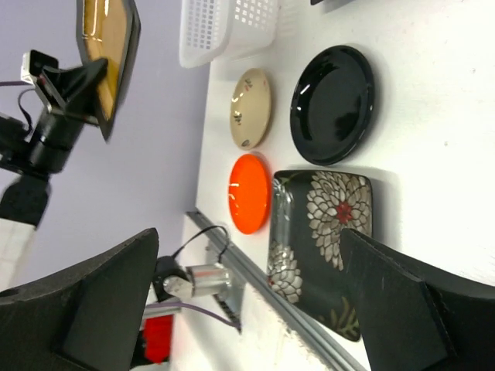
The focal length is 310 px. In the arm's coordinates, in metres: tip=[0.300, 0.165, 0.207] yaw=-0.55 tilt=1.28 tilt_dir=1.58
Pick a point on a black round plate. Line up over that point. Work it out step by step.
Black round plate: pixel (334, 94)
Spot straight below the gripper: (473, 226)
Gap right in the image ≈ -0.144 m
Gap up in the image ≈ 0.168 m
Image right, in the arm's axes = (cos(yaw), sin(yaw)) = (cos(-0.55), sin(-0.55)) = (0.853, -0.523)
Image up, in the arm's axes = (-sin(yaw), cos(yaw)) = (0.523, 0.853)
Move = gap right × image right + gap up × image up = -0.144 × (0.853, -0.523) + 0.168 × (0.523, 0.853) = (-0.035, 0.219) m
New position = tip + move = (0.300, 0.165) + (-0.035, 0.219) = (0.265, 0.384) m
Distance to move = √((-0.035)² + 0.219²) = 0.222 m
Lined up to begin with (within 0.02 m)? 0.222 ≥ 0.02, so no
